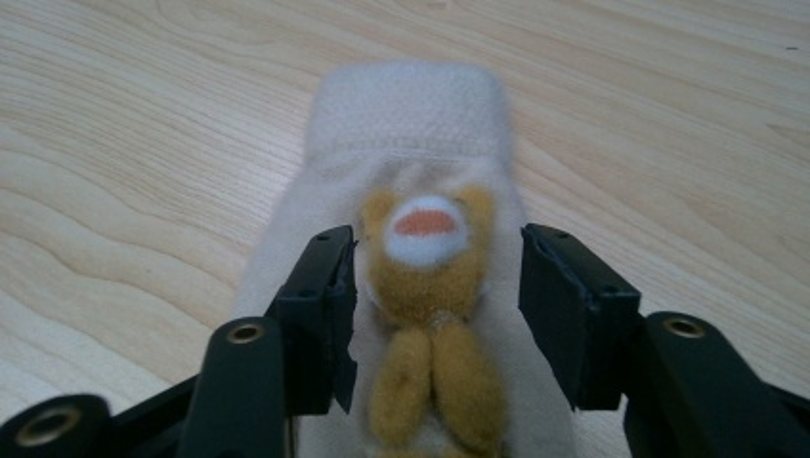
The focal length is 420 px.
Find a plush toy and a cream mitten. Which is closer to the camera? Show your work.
Plush toy: pixel (428, 231), depth ≈ 11.5 cm
Cream mitten: pixel (409, 136), depth ≈ 14.9 cm
Depths: 11.5 < 14.9
Closer: plush toy
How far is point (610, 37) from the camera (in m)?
0.200
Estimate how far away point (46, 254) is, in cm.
14.0
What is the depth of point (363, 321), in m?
0.106
